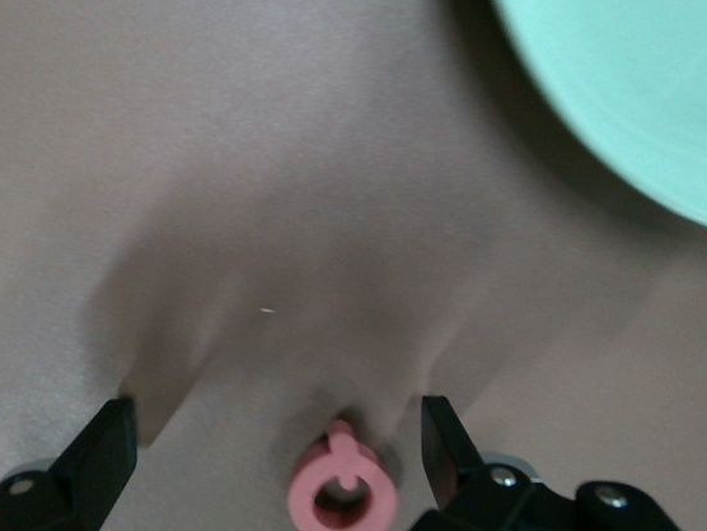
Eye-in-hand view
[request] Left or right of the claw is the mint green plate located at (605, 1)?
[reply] From what I can see, right.
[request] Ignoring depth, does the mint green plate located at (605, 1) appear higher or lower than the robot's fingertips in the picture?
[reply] In the picture, the mint green plate located at (605, 1) appears higher than the robot's fingertips.
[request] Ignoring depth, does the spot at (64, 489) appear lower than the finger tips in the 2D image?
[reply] Yes.
